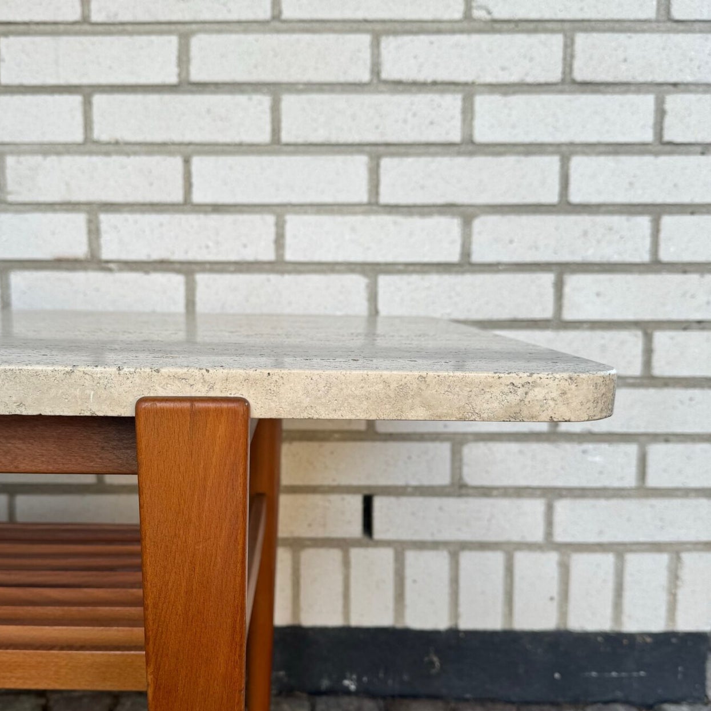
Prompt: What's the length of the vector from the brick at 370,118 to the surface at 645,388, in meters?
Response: 0.53 m

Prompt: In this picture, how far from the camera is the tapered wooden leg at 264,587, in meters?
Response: 1.47 m

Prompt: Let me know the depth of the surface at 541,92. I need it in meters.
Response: 1.58 m

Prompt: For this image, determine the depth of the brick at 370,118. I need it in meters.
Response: 1.59 m

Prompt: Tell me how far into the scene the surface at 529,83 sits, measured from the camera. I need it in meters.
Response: 1.57 m

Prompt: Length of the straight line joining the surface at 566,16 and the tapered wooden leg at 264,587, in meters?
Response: 0.84 m

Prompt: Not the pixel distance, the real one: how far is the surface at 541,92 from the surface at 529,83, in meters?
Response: 0.02 m

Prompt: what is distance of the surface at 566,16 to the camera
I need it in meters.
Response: 1.56 m

